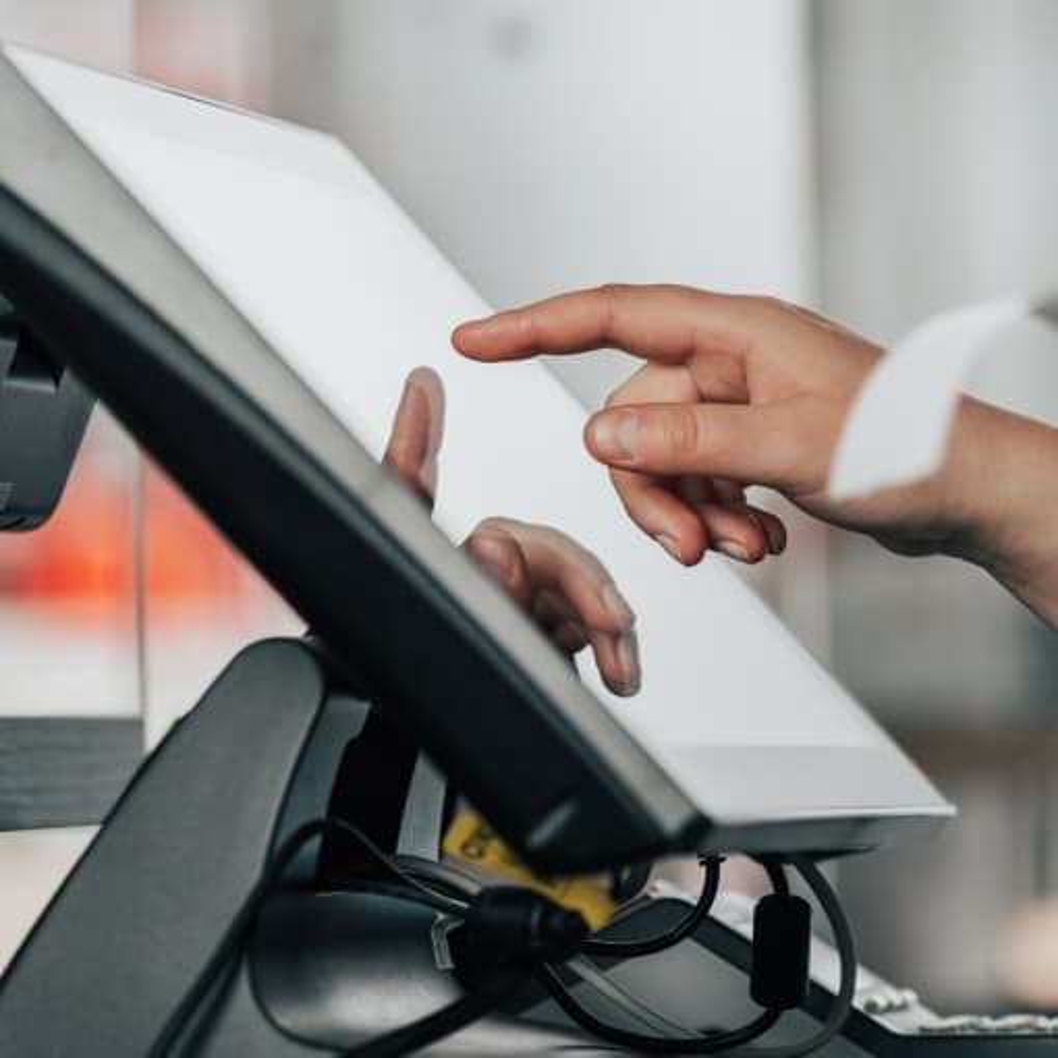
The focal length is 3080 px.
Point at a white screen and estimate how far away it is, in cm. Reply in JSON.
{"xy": [498, 418], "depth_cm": 91.5}
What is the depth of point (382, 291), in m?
0.90
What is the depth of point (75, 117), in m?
0.79
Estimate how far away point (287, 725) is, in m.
0.82
